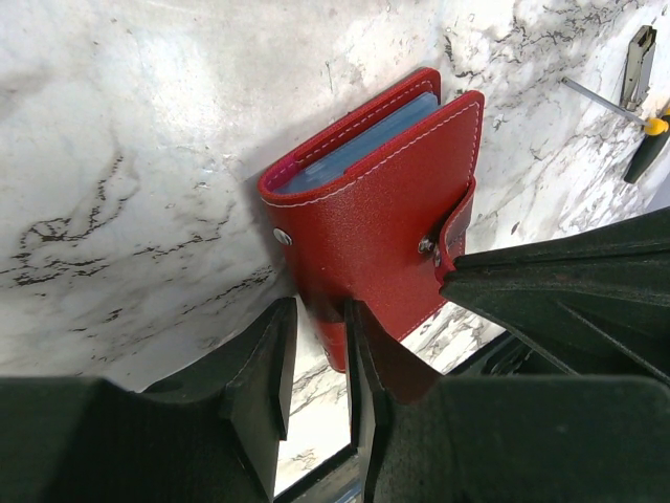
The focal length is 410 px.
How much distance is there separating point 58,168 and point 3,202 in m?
0.012

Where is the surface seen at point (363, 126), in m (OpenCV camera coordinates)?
(0.008, -0.040, 0.125)

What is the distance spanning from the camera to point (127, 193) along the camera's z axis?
3.64 inches

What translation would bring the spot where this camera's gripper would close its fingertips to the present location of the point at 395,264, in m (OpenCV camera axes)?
(0.027, -0.016, 0.001)

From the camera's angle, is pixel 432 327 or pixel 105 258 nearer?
pixel 105 258

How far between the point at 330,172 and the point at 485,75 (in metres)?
0.088

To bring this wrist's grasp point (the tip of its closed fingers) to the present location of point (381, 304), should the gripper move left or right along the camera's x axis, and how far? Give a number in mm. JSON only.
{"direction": "right", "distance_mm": 24}

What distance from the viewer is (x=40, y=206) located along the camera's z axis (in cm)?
8.3

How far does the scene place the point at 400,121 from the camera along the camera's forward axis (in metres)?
0.127

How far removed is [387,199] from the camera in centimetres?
12.7

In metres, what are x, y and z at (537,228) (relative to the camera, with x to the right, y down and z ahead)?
(0.148, -0.021, 0.304)

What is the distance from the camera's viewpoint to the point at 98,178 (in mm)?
87

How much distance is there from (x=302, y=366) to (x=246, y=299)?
6.0 centimetres

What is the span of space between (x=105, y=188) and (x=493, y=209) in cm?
20.0

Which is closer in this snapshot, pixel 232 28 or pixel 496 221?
pixel 232 28

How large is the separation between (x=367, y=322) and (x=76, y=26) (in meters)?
0.091

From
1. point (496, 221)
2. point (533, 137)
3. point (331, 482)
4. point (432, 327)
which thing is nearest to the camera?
point (533, 137)

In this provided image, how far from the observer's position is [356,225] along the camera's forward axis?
0.124 metres

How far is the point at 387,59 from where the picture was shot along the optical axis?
0.123 m

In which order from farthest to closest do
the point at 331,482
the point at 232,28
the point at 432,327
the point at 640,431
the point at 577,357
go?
the point at 331,482 > the point at 432,327 > the point at 577,357 > the point at 232,28 > the point at 640,431

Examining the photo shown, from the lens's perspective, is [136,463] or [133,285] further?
[133,285]

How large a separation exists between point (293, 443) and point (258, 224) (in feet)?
0.482

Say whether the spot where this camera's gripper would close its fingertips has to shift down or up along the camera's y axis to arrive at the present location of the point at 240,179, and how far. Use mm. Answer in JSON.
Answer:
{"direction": "up", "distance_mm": 40}

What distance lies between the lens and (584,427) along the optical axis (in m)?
0.031

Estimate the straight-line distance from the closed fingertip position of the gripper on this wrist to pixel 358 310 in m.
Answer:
0.026

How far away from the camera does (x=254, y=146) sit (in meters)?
0.108

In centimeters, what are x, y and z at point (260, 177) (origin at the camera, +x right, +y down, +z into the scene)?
(-2.2, -2.2, 11.4)
